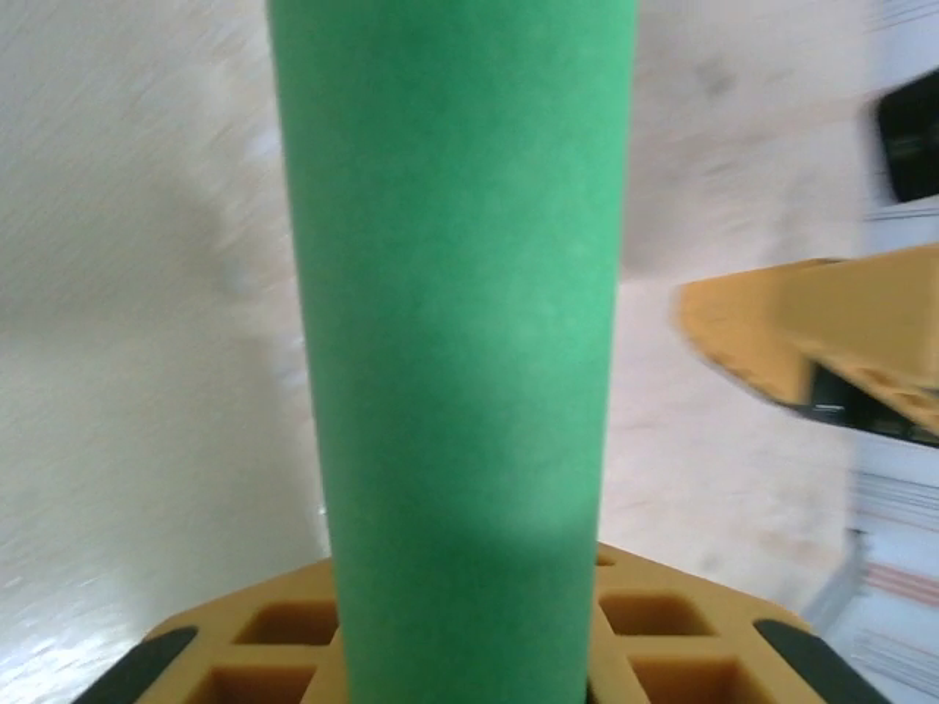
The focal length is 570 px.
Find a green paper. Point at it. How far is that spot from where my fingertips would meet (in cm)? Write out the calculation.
Where the fingertips would meet: at (468, 556), depth ≈ 9.4 cm
Green paper: at (455, 128), depth ≈ 3.8 cm
Forward = object depth - fingertip depth = 3.8 - 9.4 = -5.6 cm
Right of the fingertips ≈ -0.1 cm
Down from the fingertips ≈ -4.9 cm
Total distance = √(forward² + right² + down²) = √((-5.6)² + (-0.1)² + (-4.9)²) = 7.4 cm
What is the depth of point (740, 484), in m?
0.41
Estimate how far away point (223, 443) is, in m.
0.16
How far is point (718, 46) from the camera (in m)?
0.34
